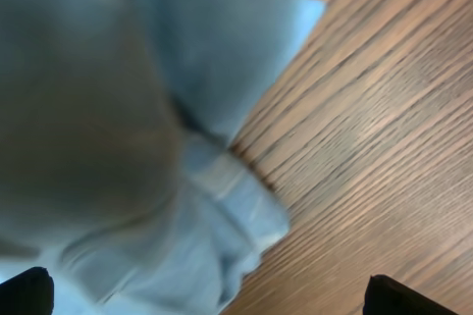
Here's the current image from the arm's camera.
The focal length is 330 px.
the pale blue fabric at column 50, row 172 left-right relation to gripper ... Left.
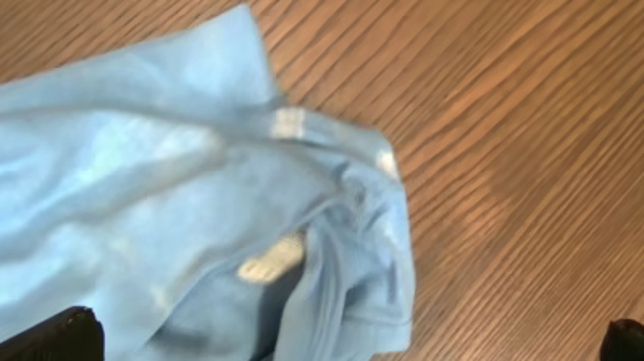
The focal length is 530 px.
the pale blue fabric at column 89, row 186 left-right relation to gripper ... Left.
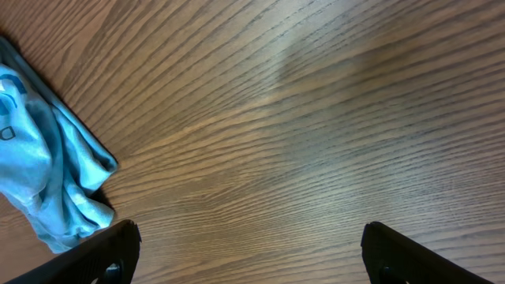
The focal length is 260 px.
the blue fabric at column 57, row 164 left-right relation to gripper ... Left.
